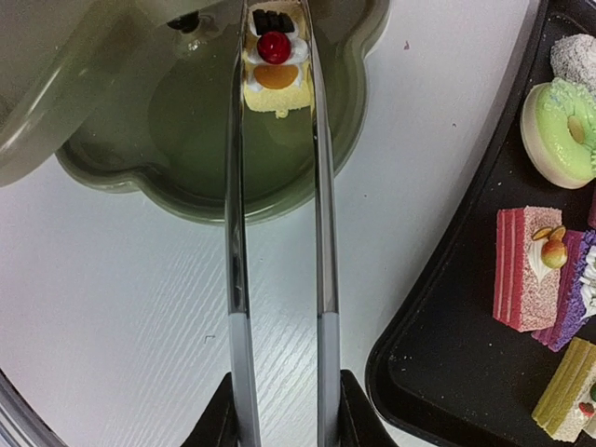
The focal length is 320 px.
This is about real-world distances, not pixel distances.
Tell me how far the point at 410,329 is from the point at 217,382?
128 mm

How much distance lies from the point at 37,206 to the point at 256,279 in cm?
21.1

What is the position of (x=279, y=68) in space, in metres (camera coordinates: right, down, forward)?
(-0.004, -0.060, 0.113)

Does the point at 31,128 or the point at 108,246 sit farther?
the point at 108,246

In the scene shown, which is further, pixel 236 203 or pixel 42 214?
pixel 42 214

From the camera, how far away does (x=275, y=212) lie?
0.595 ft

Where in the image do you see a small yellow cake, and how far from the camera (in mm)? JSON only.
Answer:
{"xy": [275, 70], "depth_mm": 113}

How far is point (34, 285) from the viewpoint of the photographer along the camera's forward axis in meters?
0.22

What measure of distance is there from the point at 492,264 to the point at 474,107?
98 mm

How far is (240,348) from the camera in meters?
0.07

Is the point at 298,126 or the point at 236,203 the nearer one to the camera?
the point at 236,203

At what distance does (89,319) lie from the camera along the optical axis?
20.9 cm

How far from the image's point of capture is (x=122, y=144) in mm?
200

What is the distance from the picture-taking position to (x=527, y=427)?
154mm

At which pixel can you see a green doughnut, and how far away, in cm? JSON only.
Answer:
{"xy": [559, 130], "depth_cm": 13.2}

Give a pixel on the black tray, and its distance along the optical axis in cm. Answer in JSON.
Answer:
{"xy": [438, 372], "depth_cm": 16.8}

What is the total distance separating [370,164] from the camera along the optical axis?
0.18 metres

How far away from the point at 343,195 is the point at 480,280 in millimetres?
99

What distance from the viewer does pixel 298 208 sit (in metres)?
0.18

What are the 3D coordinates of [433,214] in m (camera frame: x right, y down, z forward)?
(0.082, -0.006, 0.173)
